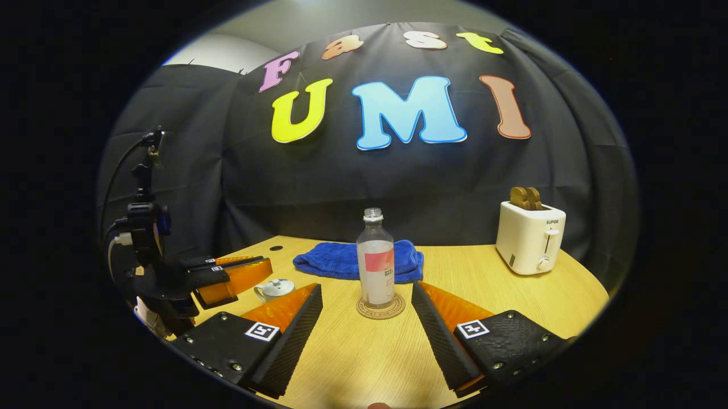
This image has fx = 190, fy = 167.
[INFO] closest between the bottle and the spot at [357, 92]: bottle
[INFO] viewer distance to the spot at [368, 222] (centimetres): 28.2
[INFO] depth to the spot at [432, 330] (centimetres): 8.3
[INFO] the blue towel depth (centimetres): 47.4
